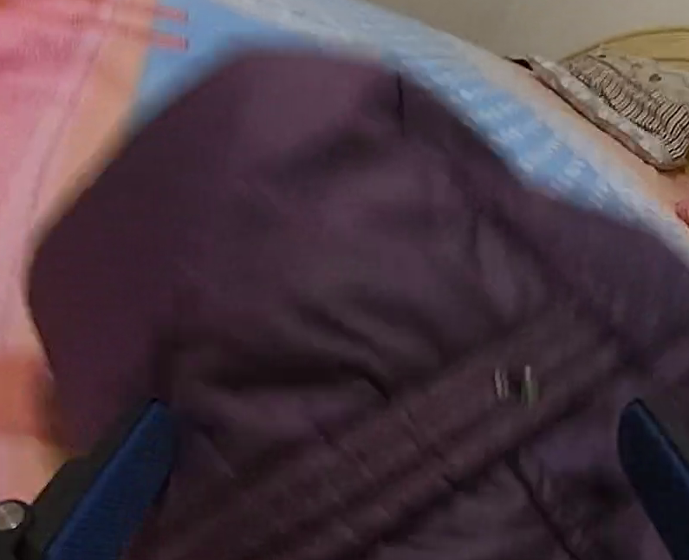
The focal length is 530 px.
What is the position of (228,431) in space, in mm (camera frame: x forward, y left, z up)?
(116, 27, -34)

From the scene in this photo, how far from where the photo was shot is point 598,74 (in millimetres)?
1490

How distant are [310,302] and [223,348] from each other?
0.024 meters

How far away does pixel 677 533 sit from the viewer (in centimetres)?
7.7

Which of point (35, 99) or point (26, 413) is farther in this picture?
point (35, 99)

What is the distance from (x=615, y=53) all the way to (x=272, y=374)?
6.267 ft

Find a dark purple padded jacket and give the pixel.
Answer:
[409,371]

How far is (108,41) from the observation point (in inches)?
18.92

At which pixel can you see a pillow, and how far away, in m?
(634, 102), 1.374 m

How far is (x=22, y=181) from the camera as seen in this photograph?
28.7 cm

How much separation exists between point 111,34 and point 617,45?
175.7 centimetres

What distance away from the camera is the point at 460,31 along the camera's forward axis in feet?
7.258

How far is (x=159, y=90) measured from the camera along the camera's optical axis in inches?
17.53

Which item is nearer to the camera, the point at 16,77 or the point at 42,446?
the point at 42,446

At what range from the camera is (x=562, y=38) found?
1910mm

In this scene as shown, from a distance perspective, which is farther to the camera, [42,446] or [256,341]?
[42,446]

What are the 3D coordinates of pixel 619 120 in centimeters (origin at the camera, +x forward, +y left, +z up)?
(125.4, -73.5, 42.6)

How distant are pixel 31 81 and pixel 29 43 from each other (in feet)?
0.198

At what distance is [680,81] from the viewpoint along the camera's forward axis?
130.8 cm
